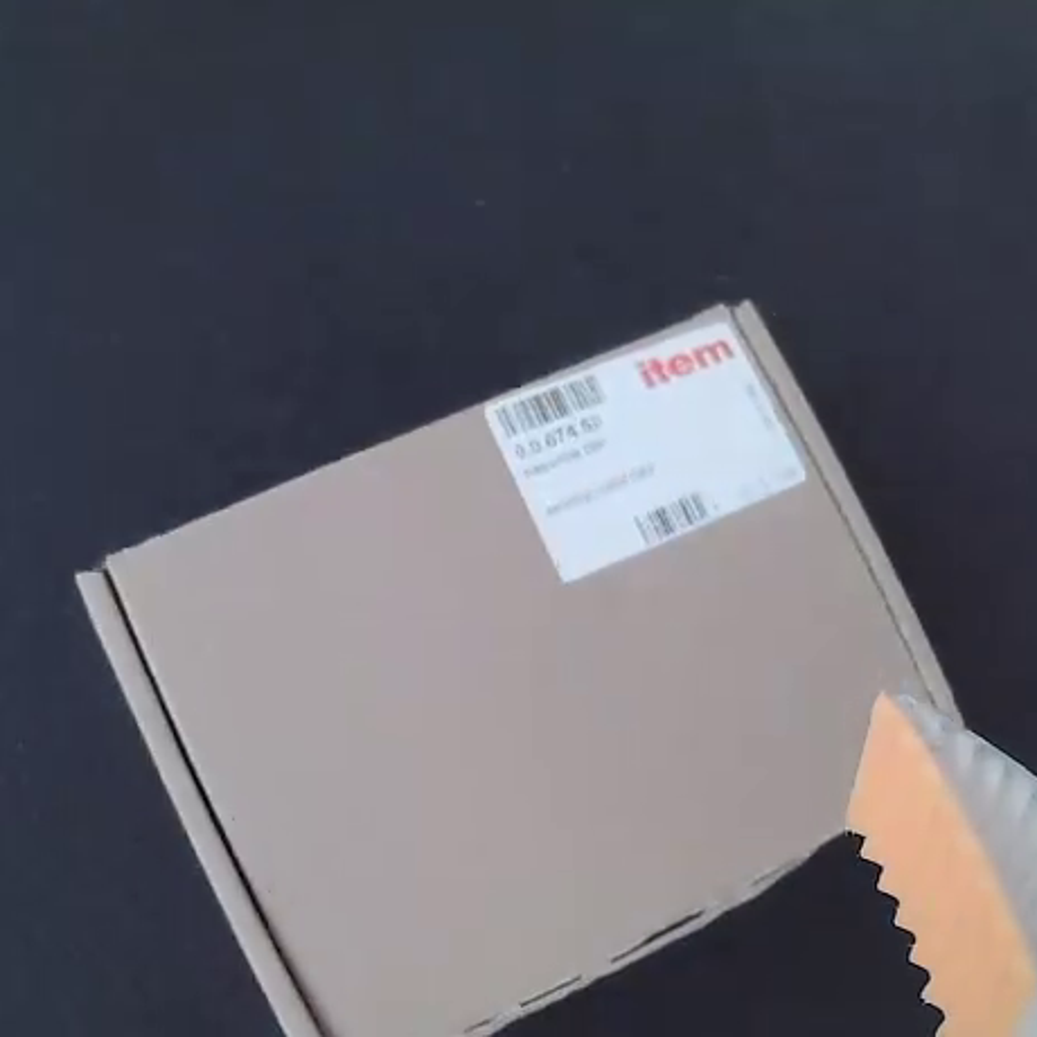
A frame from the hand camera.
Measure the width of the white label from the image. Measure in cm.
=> 4.5 cm, roughly.
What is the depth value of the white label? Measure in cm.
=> Its depth is about 28.1 cm.
